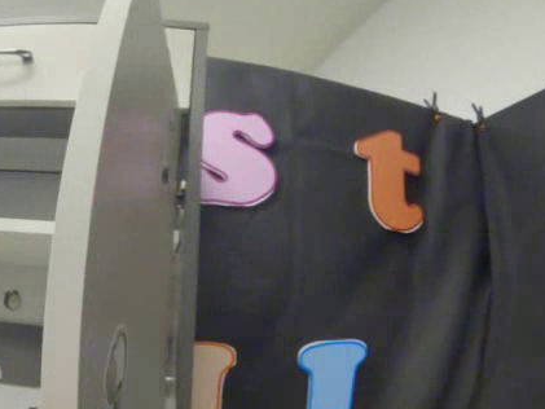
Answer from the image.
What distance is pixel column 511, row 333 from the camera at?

That's 0.779 metres.

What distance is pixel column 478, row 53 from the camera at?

That's 1.194 metres.

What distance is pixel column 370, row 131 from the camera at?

That's 0.997 metres.

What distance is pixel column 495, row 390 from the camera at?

That's 0.769 metres.

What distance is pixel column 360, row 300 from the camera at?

That's 0.842 metres.

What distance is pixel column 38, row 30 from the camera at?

That's 0.472 metres.

